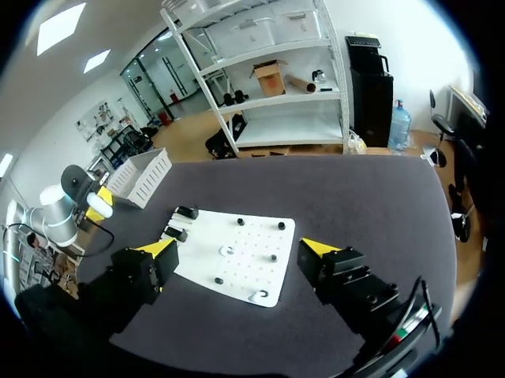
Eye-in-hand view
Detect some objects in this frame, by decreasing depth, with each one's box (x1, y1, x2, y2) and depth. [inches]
1. white metal shelf: [236, 116, 343, 148], 64.0 in
2. white metal shelf: [219, 83, 341, 114], 43.9 in
3. brown cardboard tube: [286, 74, 316, 93], 42.1 in
4. white metal shelf: [200, 39, 331, 76], 40.9 in
5. cardboard box: [251, 60, 287, 97], 40.8 in
6. white plastic basket: [107, 148, 172, 209], 26.4 in
7. white perforated board: [167, 209, 295, 307], 10.6 in
8. white plastic hook: [219, 246, 235, 258], 10.2 in
9. white plastic hook: [249, 290, 268, 304], 8.3 in

